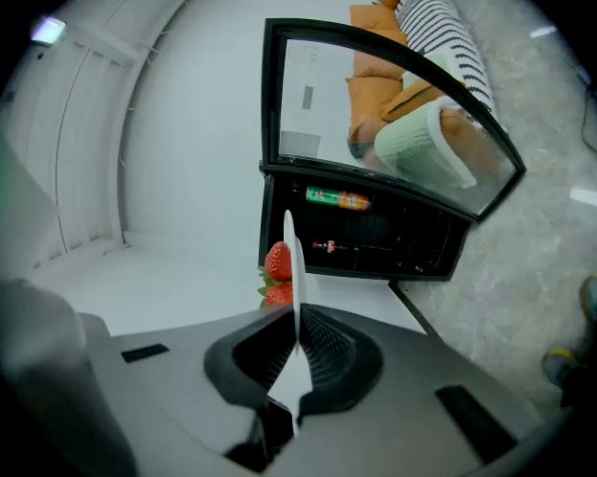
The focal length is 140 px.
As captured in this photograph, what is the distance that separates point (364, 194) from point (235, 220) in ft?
2.642

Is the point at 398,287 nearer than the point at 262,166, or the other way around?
the point at 262,166

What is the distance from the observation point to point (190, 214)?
3.060ft

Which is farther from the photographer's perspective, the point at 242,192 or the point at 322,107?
the point at 242,192

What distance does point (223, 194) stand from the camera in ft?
2.904

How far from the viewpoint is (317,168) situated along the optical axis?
0.399m

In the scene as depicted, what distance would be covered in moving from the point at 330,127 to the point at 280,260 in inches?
15.19

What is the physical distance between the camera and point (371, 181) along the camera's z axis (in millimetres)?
415

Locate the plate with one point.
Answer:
[297,271]

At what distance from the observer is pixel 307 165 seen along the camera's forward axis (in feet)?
1.300

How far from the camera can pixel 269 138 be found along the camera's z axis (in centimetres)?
32.6

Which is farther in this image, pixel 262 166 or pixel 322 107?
pixel 262 166

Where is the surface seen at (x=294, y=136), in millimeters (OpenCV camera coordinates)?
(-11, -278, 345)

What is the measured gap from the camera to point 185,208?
92.1cm

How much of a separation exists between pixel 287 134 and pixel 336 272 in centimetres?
51.2

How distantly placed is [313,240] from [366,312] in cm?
56.7

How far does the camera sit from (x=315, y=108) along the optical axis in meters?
0.285

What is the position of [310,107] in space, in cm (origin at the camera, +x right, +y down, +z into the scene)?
(3.0, -32.3, 28.3)
